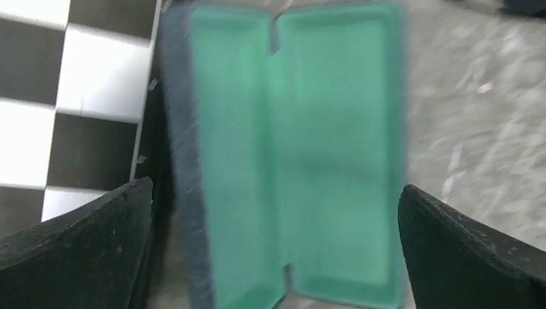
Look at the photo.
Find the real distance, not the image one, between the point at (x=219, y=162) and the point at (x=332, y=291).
Approx. 108 millimetres.
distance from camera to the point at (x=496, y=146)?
Approx. 290 millimetres.
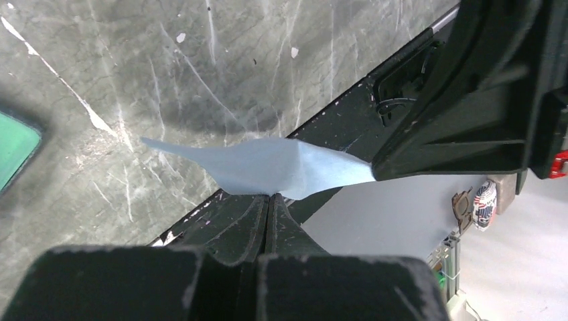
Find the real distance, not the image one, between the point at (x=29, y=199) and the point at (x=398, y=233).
Approx. 523 millimetres.
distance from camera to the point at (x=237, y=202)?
Approx. 307 millimetres.
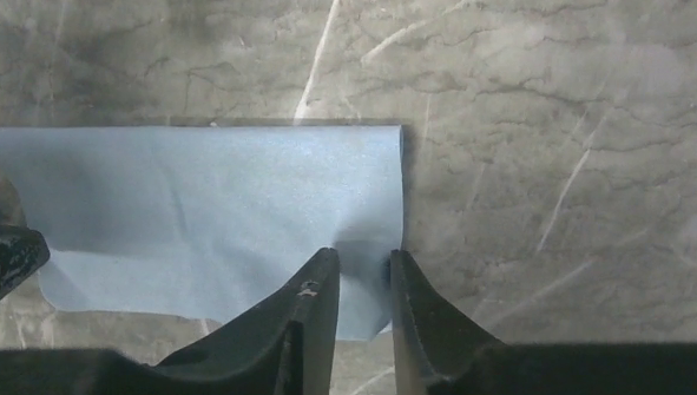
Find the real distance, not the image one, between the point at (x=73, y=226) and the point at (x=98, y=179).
Approx. 23 millimetres.
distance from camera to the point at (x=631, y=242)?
Approx. 133 millimetres.
